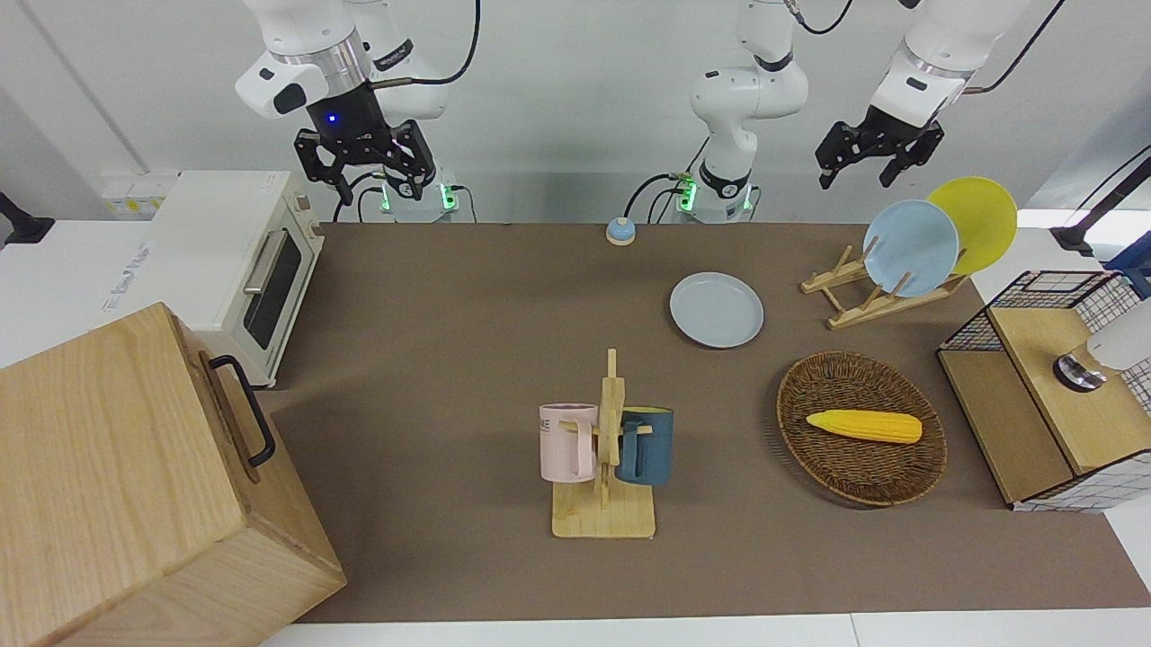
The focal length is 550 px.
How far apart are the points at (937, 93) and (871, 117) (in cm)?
9.7
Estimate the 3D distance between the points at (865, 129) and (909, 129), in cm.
5.1
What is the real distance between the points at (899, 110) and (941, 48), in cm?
6.9
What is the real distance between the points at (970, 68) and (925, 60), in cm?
4.7
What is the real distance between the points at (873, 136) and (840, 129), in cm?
4.4
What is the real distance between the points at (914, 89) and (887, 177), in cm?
20.8
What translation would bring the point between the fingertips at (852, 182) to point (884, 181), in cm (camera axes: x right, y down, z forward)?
4.5, -0.2, -0.2
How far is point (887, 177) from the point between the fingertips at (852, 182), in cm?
4.6
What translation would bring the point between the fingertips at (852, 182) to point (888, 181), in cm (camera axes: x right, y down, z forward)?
4.5, 0.1, -1.2
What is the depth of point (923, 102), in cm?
59.6
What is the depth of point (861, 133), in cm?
70.8
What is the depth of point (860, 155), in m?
0.73
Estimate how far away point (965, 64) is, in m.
0.58
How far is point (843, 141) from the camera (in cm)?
71.0
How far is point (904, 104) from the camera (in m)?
0.60
